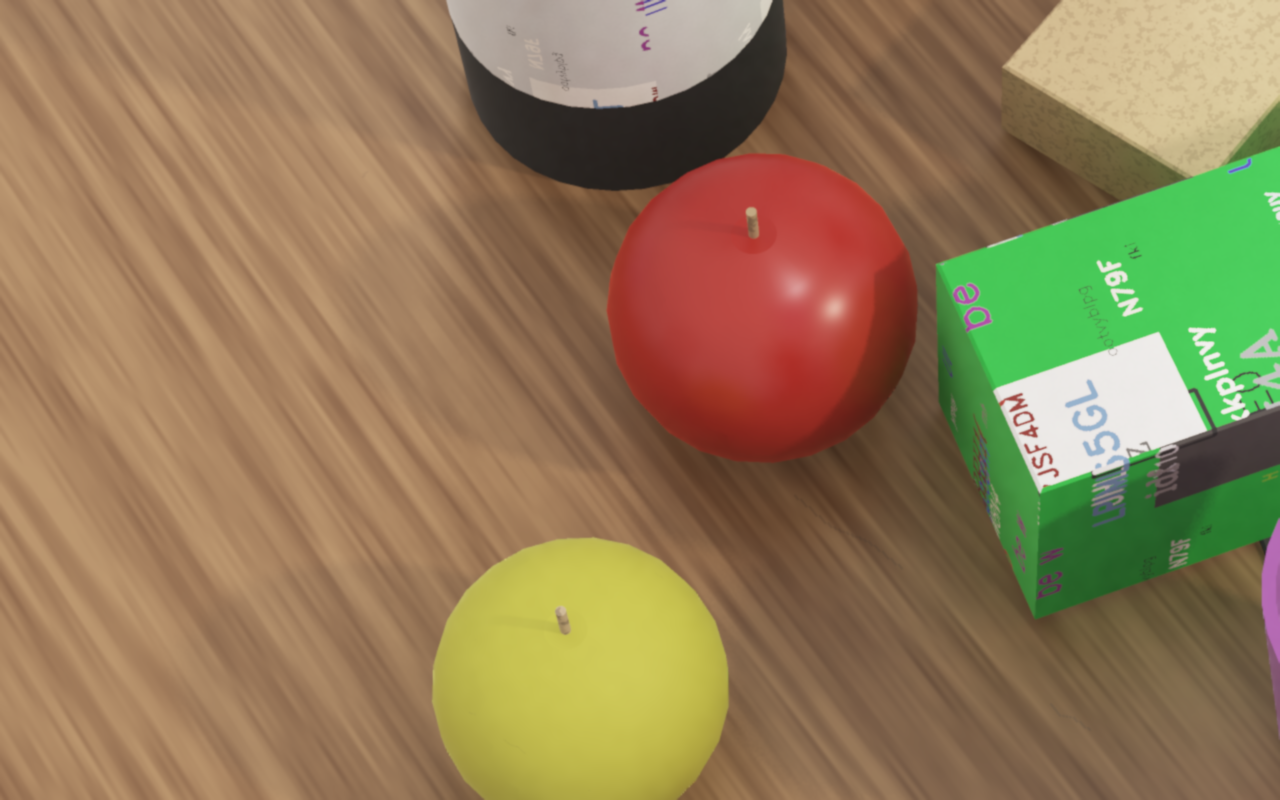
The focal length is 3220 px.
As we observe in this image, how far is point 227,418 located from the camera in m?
0.84

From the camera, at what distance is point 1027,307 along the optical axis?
0.75 meters

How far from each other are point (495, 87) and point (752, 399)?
0.413ft

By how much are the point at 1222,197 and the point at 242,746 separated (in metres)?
0.27

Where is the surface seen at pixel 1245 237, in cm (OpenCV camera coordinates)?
(14.1, -3.8, 75.1)

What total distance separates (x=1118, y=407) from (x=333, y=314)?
22.3cm

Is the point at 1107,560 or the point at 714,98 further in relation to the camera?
the point at 714,98

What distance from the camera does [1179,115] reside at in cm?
81.6

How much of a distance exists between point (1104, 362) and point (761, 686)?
12.0cm

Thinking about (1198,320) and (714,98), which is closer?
(1198,320)

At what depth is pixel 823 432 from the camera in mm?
778

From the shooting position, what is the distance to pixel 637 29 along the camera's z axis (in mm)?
794

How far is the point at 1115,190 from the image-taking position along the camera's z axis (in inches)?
32.96

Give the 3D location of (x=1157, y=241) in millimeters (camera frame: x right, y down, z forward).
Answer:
(121, -37, 753)

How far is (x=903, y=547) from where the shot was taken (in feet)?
2.63

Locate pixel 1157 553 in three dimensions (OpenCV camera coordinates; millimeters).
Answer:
(125, 37, 776)

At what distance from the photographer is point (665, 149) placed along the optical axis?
0.84m

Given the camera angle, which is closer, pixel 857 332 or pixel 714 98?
pixel 857 332

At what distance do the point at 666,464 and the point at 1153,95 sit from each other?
0.15 meters

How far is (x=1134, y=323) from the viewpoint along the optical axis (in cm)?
74.3

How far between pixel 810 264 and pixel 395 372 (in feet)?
0.43
